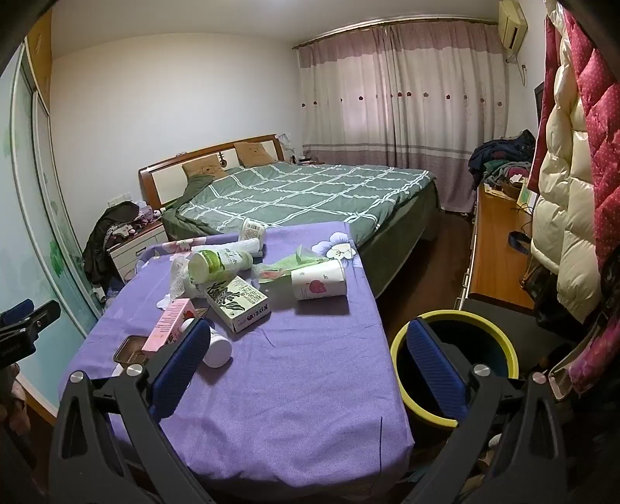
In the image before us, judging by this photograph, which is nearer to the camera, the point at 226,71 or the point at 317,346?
the point at 317,346

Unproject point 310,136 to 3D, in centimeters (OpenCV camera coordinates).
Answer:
(5.3, -179.3, 334.1)

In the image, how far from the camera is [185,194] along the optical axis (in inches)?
76.23

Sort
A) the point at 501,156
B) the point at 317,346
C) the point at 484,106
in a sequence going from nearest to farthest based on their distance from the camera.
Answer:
the point at 317,346 → the point at 501,156 → the point at 484,106

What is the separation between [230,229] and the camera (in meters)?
1.265

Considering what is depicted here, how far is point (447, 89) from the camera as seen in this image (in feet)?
6.193

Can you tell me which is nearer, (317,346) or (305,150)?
(317,346)

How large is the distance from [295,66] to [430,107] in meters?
2.180

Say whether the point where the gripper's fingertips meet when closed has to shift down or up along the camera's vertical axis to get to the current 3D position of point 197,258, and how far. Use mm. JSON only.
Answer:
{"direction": "up", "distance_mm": 29}

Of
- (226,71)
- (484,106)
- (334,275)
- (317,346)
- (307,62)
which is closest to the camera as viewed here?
(317,346)

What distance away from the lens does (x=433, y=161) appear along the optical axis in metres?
2.397

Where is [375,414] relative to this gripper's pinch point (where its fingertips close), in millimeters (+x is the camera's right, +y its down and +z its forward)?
(71, 134, 74)

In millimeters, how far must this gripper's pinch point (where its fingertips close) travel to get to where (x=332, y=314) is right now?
242

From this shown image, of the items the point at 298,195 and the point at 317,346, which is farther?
the point at 298,195

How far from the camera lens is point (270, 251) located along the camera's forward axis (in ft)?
1.861

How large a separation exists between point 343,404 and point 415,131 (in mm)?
3026

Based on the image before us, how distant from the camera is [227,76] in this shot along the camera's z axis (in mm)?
2231

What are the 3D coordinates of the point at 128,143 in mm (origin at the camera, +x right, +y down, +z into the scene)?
(-1773, -1095, 1670)

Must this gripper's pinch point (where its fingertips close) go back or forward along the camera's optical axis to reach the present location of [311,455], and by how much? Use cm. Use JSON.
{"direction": "forward", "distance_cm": 4.5}

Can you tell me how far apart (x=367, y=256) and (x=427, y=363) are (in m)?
0.924

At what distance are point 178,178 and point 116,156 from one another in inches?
29.46

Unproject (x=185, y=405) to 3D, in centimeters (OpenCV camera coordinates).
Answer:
(-15.7, 19.5, 23.1)

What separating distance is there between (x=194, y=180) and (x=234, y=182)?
16.08 inches

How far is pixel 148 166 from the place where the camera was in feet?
6.252

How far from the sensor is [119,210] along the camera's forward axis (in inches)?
61.93

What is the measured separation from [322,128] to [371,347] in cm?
348.9

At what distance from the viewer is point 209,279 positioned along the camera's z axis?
0.383m
